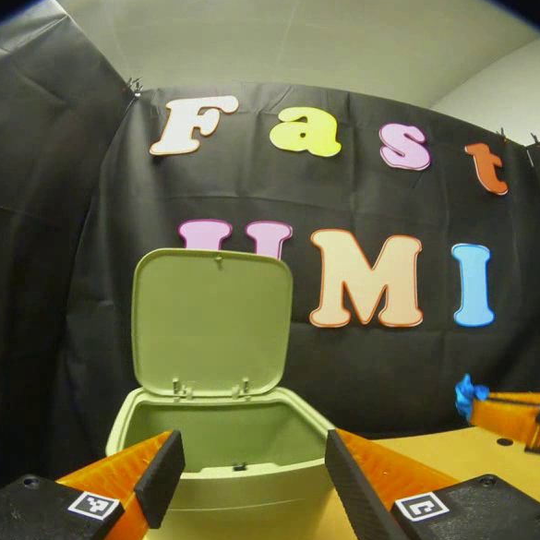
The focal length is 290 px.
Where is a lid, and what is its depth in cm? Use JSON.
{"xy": [213, 295], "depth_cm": 31.4}
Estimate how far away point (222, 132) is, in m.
0.757
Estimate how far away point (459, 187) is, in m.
0.734
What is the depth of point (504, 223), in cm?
71.4
